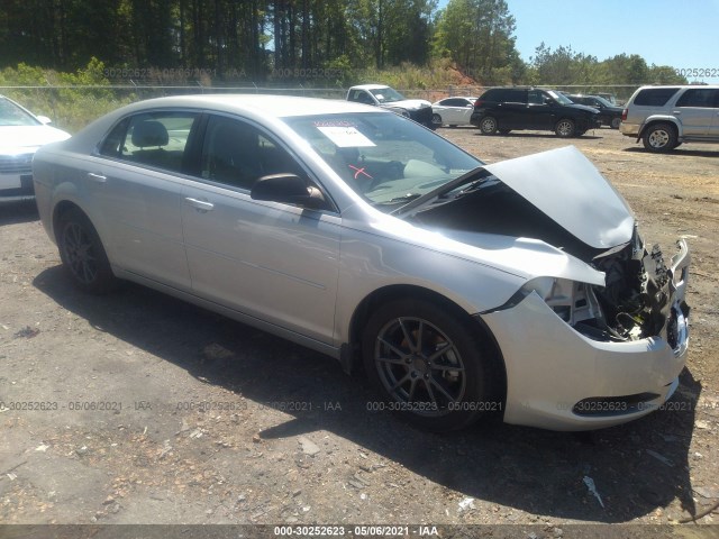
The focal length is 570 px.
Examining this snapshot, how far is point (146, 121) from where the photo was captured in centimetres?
432

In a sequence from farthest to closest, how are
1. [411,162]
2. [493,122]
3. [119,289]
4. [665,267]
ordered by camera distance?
1. [493,122]
2. [119,289]
3. [411,162]
4. [665,267]

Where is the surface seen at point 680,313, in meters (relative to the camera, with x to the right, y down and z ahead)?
(1.82, 0.25, 3.23)

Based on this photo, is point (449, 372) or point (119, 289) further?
point (119, 289)

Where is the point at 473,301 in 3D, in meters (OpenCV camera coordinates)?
(0.53, 0.15, 2.62)

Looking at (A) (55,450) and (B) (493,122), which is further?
(B) (493,122)

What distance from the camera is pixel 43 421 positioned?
3133 millimetres

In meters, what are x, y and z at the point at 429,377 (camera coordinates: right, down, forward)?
(0.36, 0.56, 2.91)

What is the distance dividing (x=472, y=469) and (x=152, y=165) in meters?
2.99

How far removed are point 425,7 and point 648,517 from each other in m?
78.8

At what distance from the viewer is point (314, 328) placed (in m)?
3.29

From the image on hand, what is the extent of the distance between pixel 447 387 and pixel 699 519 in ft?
3.94

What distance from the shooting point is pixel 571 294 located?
2609 mm

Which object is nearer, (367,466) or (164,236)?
(367,466)

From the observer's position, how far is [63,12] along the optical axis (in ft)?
171

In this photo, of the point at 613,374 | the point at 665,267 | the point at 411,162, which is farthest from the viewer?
the point at 411,162

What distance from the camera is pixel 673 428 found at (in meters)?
3.08

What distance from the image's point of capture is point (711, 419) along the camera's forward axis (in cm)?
316

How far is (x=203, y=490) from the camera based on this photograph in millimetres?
2604

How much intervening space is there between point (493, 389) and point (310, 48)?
209ft

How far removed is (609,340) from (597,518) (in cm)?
77

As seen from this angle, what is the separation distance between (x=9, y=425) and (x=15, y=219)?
5.32m

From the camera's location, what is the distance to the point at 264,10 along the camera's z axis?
58.7 metres
